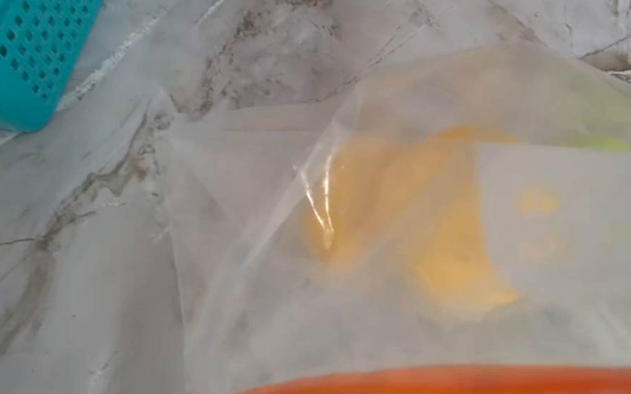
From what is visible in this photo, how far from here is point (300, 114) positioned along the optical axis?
31.9cm

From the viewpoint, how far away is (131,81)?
35.2 centimetres

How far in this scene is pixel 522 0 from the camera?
12.85 inches

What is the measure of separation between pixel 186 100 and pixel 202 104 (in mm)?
14

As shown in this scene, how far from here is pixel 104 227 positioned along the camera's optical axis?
0.314 meters

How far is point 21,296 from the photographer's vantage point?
0.306 meters

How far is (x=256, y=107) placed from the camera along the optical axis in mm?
328

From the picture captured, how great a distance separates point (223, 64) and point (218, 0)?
5.9cm

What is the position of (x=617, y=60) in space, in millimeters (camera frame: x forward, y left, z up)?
(301, -190, 81)

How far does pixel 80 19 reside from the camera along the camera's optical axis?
1.151ft

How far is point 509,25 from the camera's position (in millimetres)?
321

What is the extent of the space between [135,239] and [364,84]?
17.7cm

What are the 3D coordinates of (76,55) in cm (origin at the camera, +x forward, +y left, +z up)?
(35.5, 18.2, 10.2)

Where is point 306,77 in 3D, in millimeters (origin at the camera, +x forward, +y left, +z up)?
(330, 7, 78)

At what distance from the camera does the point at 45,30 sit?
0.314 meters

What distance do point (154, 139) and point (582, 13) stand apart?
302 millimetres

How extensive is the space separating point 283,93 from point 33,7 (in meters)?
0.167
